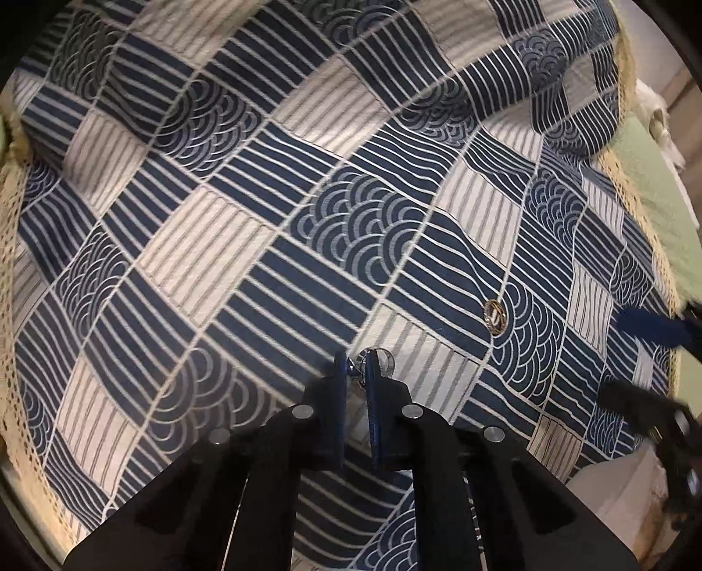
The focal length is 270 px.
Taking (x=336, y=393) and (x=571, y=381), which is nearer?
(x=336, y=393)

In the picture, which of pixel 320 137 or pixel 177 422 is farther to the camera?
pixel 320 137

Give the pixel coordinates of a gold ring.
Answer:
(495, 314)

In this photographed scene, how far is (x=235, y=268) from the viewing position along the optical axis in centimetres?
14.7

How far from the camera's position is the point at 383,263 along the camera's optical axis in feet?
0.52

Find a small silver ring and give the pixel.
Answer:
(378,358)

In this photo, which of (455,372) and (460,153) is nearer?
(455,372)

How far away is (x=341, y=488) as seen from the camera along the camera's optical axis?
0.12 m

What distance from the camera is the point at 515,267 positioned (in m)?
0.17

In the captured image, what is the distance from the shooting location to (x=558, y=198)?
0.20 metres

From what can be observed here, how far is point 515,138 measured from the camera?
0.22 metres

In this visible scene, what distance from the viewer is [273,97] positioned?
162 mm

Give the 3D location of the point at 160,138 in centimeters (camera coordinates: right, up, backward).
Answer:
(-15.0, 12.2, -14.8)

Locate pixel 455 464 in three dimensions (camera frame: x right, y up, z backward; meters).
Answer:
(0.028, -0.045, -0.057)

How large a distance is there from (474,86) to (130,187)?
31.3 cm

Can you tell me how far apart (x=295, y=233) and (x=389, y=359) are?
9.2cm

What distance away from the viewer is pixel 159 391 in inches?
4.61

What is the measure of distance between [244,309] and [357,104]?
0.18 metres

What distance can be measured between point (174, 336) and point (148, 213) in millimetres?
95
